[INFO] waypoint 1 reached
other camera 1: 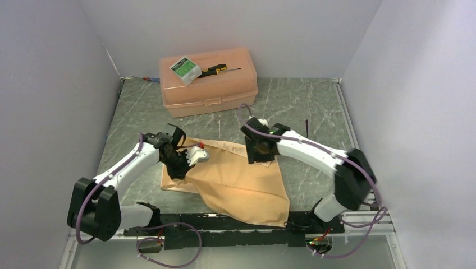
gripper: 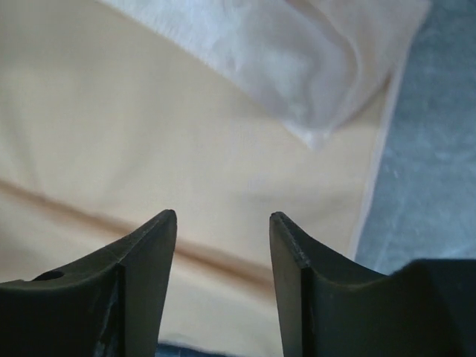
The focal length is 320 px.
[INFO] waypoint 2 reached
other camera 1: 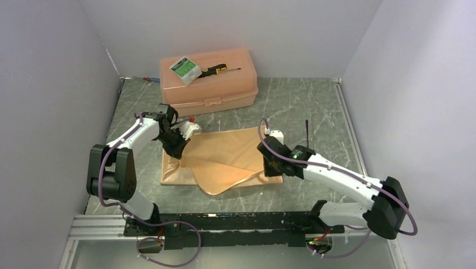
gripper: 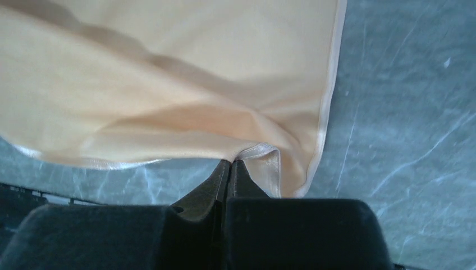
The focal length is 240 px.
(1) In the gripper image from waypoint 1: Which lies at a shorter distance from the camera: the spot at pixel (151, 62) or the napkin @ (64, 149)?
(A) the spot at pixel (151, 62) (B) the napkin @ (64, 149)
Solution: (A)
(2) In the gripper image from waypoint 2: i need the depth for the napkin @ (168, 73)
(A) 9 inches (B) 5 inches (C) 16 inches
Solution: (A)
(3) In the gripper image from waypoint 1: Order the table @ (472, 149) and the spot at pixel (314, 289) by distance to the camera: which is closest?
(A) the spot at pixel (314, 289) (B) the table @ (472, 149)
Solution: (A)
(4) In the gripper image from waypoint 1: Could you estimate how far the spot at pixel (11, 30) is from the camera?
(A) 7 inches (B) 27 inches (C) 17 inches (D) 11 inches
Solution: (A)
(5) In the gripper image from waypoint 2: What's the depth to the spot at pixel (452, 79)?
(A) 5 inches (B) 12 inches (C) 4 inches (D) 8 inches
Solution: (D)
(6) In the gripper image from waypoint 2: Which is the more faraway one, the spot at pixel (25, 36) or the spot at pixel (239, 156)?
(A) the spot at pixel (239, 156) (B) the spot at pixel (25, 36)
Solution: (B)
